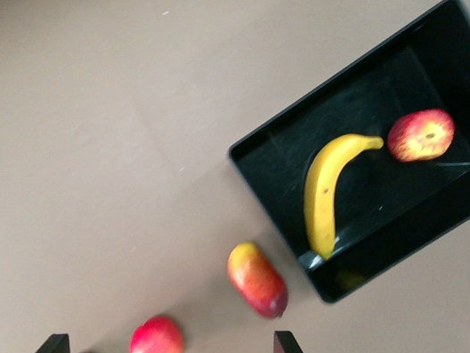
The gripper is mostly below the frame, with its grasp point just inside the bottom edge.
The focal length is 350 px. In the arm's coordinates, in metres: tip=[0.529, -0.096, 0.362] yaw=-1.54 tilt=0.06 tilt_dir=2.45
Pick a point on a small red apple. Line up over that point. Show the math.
Small red apple: at (421, 135)
Going straight down, the gripper lands at: (199, 218)
Gap right in the image ≈ 0.294 m
Gap up in the image ≈ 0.114 m
Image right, in the arm's axes = (cos(yaw), sin(yaw)) = (cos(-1.54), sin(-1.54)) = (0.031, -1.000)
Image up, in the arm's axes = (-sin(yaw), cos(yaw)) = (1.000, 0.031)
Move = gap right · image right + gap up · image up = 0.294 · (0.031, -1.000) + 0.114 · (1.000, 0.031) = (0.123, -0.290) m
Target = tip + move = (0.529, -0.096) + (0.123, -0.290) = (0.652, -0.386) m
Distance to move = √(0.123² + (-0.290)²) = 0.315 m
Lined up already (within 0.02 m)? 0.315 ≥ 0.02, so no
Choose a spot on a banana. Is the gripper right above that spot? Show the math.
Banana: at (324, 170)
Going straight down, the gripper lands at: (199, 218)
Gap right in the image ≈ 0.178 m
Gap up in the image ≈ 0.070 m
Image right, in the arm's axes = (cos(yaw), sin(yaw)) = (cos(-1.54), sin(-1.54)) = (0.031, -1.000)
Image up, in the arm's axes = (-sin(yaw), cos(yaw)) = (1.000, 0.031)
Move = gap right · image right + gap up · image up = 0.178 · (0.031, -1.000) + 0.070 · (1.000, 0.031) = (0.076, -0.176) m
Target = tip + move = (0.529, -0.096) + (0.076, -0.176) = (0.605, -0.272) m
Distance to move = √(0.076² + (-0.176)²) = 0.192 m
Lined up (within 0.02 m)? 0.192 ≥ 0.02, so no
